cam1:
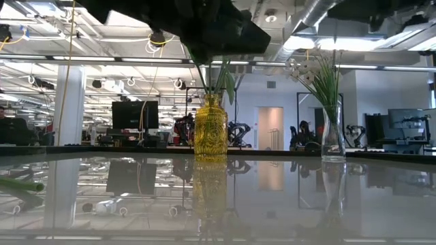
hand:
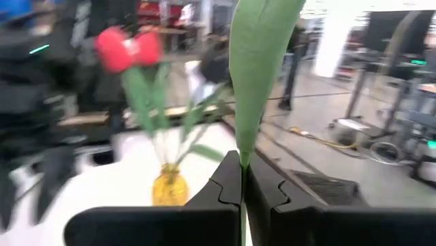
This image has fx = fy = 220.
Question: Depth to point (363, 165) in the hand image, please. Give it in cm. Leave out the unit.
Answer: 236.8

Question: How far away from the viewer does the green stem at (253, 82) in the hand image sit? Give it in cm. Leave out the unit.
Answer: 8.4

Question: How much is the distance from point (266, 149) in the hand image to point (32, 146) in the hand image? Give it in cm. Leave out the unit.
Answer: 238.1

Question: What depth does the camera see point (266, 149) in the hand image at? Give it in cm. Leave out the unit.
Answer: 250.3

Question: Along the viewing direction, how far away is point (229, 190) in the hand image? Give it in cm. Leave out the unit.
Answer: 6.6

